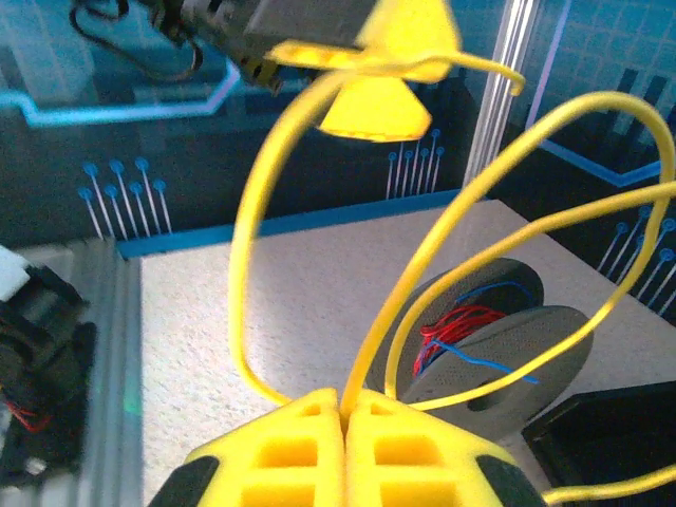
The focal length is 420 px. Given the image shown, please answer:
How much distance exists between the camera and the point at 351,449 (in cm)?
6.6

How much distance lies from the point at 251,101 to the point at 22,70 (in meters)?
0.30

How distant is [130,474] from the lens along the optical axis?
0.39 m

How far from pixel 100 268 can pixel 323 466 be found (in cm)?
67.4

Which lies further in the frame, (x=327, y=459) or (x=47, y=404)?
(x=47, y=404)

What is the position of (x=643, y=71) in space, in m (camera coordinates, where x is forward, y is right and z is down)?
(0.571, 0.424, -0.260)

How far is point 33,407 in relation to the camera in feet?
1.29

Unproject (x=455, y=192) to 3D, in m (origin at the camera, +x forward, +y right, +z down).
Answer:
(0.919, 0.258, -0.145)

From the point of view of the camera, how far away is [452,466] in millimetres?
61

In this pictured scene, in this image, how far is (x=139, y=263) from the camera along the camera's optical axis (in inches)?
25.53

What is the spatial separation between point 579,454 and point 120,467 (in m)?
0.46

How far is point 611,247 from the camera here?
25.88 inches

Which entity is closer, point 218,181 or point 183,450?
point 183,450

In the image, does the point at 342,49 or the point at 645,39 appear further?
the point at 645,39

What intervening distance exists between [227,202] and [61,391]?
414 millimetres

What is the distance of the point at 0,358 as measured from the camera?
0.35 m

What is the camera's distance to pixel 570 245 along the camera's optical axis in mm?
726

